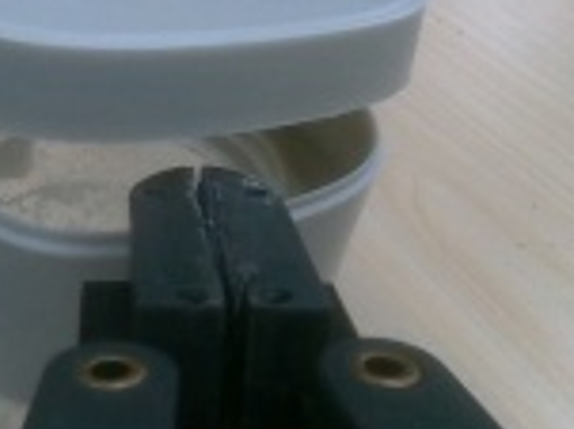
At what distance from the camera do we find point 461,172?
12.32 inches

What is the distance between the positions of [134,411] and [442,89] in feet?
0.997

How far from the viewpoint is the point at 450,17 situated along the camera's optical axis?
0.400 metres

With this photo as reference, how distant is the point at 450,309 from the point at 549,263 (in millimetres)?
47

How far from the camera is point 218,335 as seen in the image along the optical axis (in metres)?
0.077

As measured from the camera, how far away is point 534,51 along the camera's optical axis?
0.395m

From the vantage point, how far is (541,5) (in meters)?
0.431

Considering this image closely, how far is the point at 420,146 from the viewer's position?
320 millimetres

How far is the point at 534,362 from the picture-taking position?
0.255 m

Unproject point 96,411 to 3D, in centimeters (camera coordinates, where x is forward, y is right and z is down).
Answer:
(6.4, -1.5, 1.6)

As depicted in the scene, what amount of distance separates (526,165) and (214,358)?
10.55 inches

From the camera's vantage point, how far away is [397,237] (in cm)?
27.8

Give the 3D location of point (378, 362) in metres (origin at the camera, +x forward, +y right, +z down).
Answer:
(0.076, 0.007, 0.013)

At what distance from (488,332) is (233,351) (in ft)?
0.624

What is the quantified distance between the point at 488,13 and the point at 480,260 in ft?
0.575

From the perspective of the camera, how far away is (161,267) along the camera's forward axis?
0.083 m

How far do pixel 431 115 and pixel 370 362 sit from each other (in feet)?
0.884

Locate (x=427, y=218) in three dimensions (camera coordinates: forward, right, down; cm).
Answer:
(29.0, 4.5, 0.1)
